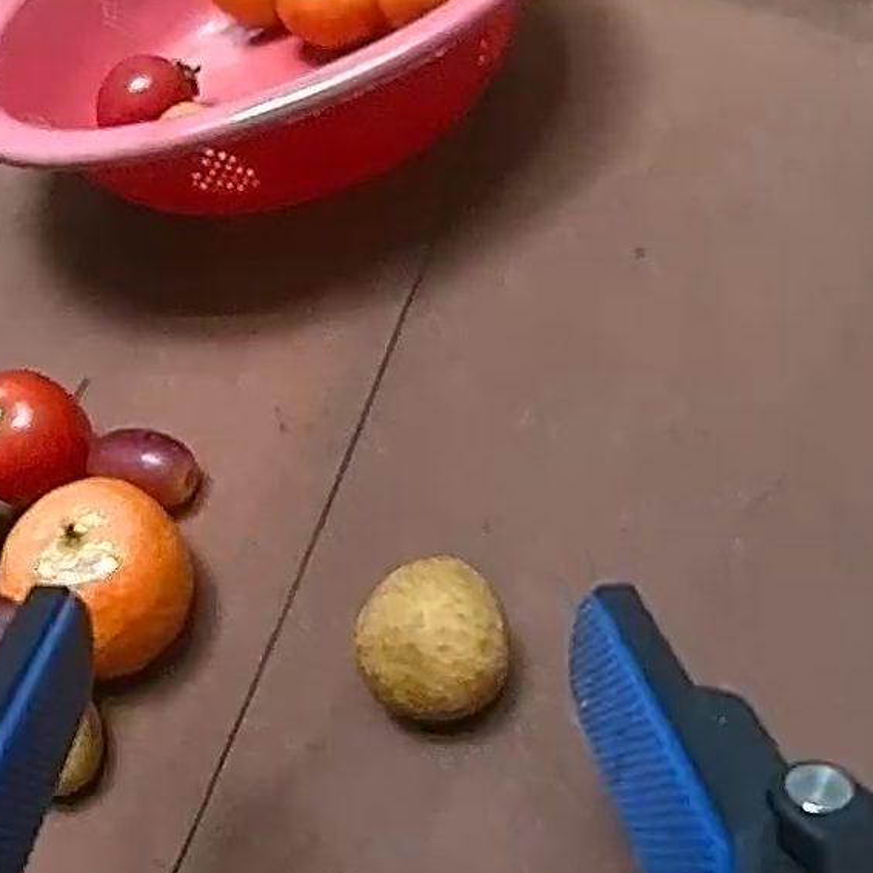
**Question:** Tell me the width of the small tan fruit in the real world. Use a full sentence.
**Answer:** The breadth of the small tan fruit is about 25 mm.

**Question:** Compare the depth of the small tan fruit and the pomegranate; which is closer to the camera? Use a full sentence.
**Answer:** In the comparison between the small tan fruit and the pomegranate, the closer to the camera is the small tan fruit.

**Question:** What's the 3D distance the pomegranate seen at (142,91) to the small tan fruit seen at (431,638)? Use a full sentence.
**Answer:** From the pomegranate to the small tan fruit it is 187 mm.

